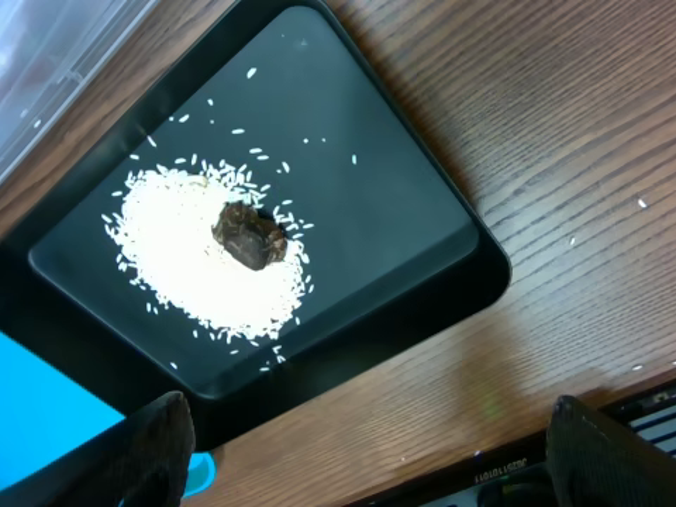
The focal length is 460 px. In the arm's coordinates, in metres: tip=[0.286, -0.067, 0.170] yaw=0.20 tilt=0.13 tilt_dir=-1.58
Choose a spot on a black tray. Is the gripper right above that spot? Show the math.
Black tray: pixel (407, 269)
Where the gripper would land: (378, 144)
Offset right in the picture ≈ 0.018 m
Offset up in the picture ≈ -0.080 m
Picture right, in the arm's axes = (cos(yaw), sin(yaw)) = (cos(0.20), sin(0.20)) = (0.980, 0.199)
Picture up, in the arm's axes = (-sin(yaw), cos(yaw)) = (-0.199, 0.980)
Move = offset right · picture right + offset up · picture up = 0.018 · (0.980, 0.199) + (-0.080) · (-0.199, 0.980) = (0.034, -0.075) m
New position = tip + move = (0.286, -0.067) + (0.034, -0.075) = (0.320, -0.142) m
Length of the move = √(0.034² + (-0.075)²) = 0.082 m
Lined up (within 0.02 m)? 0.082 ≥ 0.02, so no
